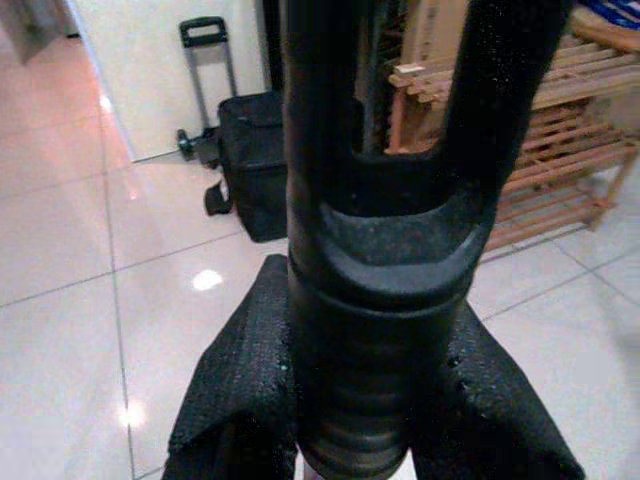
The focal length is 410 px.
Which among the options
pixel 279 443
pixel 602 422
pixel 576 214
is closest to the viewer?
pixel 279 443

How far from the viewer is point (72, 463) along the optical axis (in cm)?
72.5

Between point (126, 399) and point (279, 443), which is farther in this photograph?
point (126, 399)

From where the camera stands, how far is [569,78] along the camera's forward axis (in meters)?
0.76

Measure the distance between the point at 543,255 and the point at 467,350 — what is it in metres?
1.08

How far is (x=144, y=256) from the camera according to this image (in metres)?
1.09

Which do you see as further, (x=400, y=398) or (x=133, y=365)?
(x=133, y=365)

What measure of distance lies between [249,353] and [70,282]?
116.8 cm

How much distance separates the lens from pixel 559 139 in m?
0.94

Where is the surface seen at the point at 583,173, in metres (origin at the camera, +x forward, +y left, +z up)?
(1.118, -0.735, 0.173)

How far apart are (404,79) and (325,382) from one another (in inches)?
32.64

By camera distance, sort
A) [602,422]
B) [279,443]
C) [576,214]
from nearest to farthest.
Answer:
1. [279,443]
2. [602,422]
3. [576,214]

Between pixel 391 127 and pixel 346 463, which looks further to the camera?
pixel 391 127

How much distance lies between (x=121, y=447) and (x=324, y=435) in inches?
33.00

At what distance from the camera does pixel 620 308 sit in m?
0.88

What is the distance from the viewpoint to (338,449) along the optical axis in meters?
0.07

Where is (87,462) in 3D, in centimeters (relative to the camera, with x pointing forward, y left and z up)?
(72.5, 41.1, -40.4)

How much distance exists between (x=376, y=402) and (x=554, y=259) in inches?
42.97

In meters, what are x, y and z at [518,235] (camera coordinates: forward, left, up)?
(1.036, -0.513, 0.001)

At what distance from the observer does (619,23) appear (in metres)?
0.99

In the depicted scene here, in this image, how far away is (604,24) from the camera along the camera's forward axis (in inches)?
35.54

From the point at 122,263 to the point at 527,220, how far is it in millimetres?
1072

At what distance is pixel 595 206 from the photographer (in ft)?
3.36
